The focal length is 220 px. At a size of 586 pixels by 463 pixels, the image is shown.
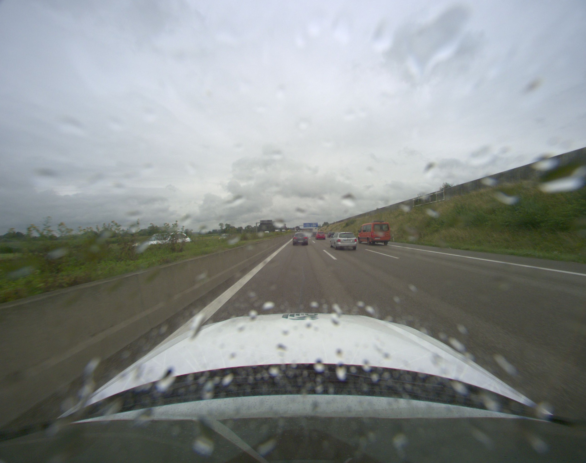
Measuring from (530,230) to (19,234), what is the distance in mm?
25474

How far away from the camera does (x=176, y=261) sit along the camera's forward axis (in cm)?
502

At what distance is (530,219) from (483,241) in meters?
3.45

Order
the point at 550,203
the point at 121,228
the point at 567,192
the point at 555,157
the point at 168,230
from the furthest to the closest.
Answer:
the point at 555,157 > the point at 550,203 > the point at 567,192 > the point at 168,230 > the point at 121,228

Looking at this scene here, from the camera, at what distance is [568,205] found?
43.8ft

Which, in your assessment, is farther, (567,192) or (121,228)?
(567,192)

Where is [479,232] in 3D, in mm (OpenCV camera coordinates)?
(17325, 188, 20868)

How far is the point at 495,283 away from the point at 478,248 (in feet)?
41.5

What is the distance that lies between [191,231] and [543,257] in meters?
17.2

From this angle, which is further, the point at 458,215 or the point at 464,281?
the point at 458,215

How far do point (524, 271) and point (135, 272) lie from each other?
1135 centimetres

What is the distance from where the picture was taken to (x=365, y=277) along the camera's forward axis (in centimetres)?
702

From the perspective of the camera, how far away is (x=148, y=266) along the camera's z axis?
4.13m

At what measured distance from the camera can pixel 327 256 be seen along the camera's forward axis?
12844 millimetres

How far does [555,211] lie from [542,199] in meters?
4.72

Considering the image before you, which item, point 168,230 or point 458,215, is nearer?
point 168,230

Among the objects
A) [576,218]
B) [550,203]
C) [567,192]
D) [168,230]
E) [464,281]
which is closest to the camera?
[464,281]

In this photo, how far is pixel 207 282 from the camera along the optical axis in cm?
565

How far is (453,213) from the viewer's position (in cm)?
2561

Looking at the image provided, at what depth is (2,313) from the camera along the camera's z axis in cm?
188

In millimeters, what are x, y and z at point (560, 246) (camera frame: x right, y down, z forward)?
(16150, 972, 13463)

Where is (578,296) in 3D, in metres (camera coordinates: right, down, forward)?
(6.21, 1.44, 4.83)

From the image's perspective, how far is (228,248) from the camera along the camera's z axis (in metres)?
8.29
